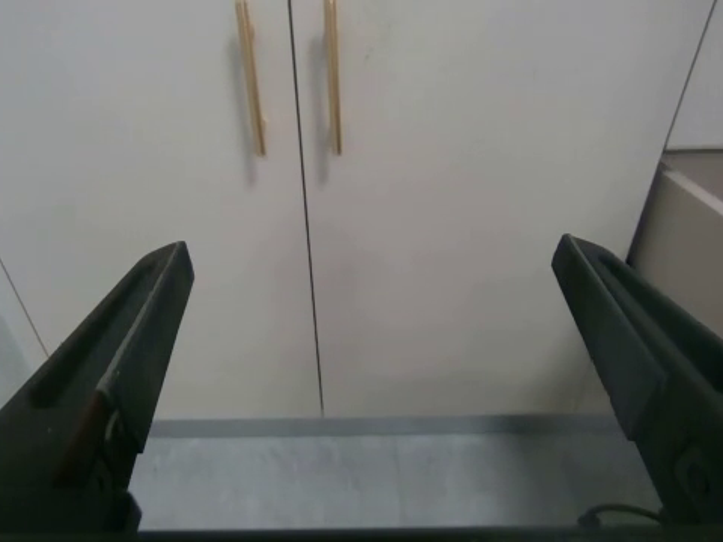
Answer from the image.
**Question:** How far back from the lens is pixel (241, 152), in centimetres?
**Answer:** About 52.4 centimetres.

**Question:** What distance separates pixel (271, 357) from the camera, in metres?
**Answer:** It's about 0.708 metres away.

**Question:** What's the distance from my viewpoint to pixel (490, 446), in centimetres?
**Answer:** I'd estimate 87.9 centimetres.

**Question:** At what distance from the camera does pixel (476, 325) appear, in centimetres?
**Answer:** 69.3 centimetres, roughly.

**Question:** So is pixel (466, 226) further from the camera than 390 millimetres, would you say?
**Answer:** Yep

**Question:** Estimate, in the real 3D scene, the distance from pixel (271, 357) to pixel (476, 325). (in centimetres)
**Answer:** Straight line: 29.7 centimetres.

